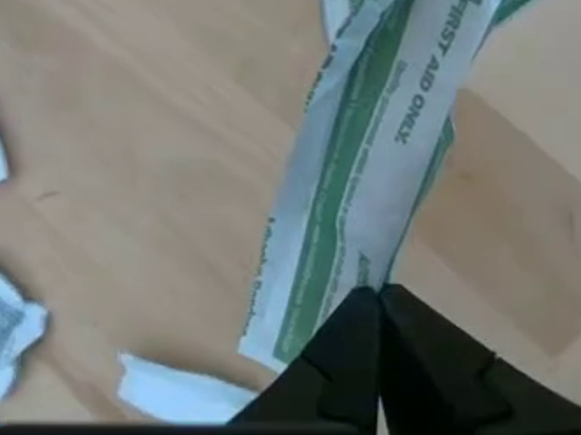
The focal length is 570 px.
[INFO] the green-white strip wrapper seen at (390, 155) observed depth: 107 millimetres
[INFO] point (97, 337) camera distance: 233 millimetres
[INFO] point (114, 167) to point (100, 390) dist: 93 millimetres
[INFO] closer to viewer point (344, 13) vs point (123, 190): point (344, 13)
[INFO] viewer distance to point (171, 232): 213 millimetres
